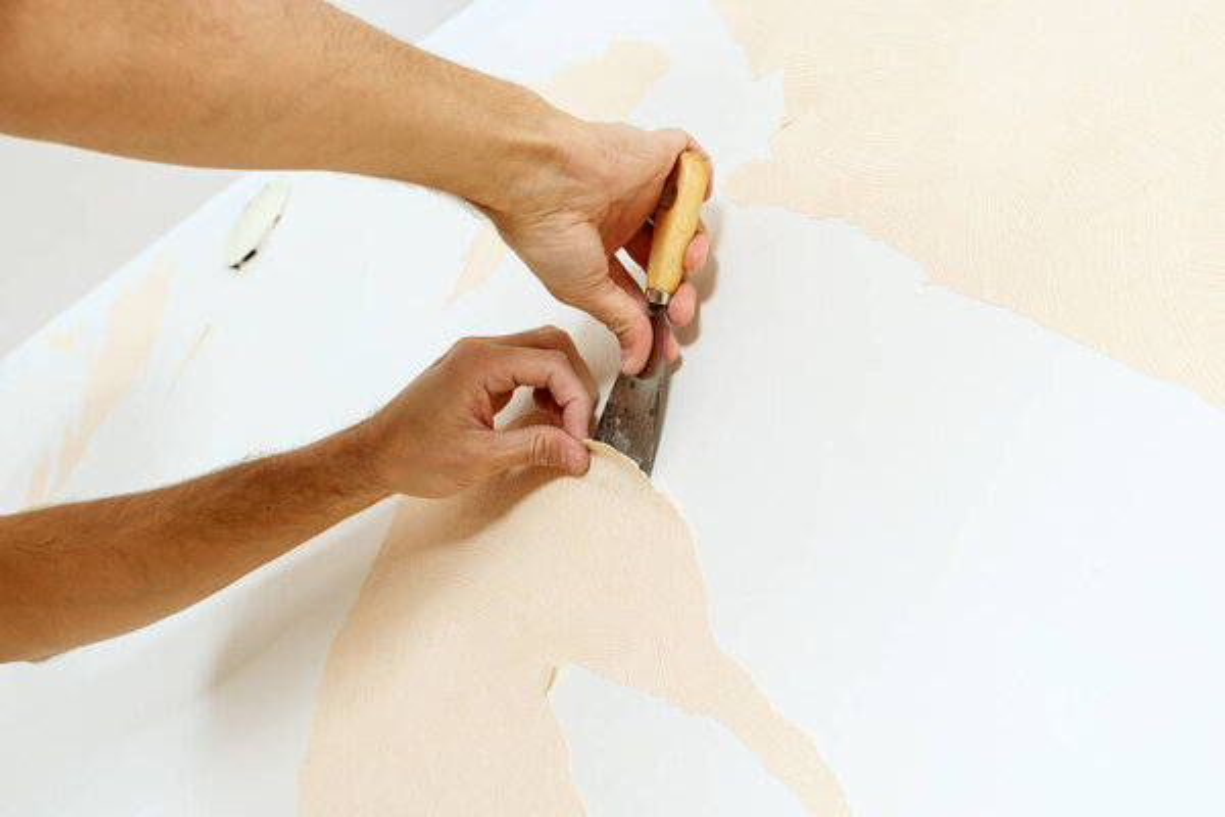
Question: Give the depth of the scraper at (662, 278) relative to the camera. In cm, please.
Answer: The depth is 95.8cm.

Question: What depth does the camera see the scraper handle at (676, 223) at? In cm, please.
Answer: I'd say 95.9cm.

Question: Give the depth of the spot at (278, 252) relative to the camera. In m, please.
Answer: About 1.408m from the camera.

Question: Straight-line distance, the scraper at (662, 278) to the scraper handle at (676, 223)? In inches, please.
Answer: About 1.4in.

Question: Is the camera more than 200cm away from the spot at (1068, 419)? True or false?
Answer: False.

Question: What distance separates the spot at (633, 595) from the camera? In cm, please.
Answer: Depth: 92.0cm.

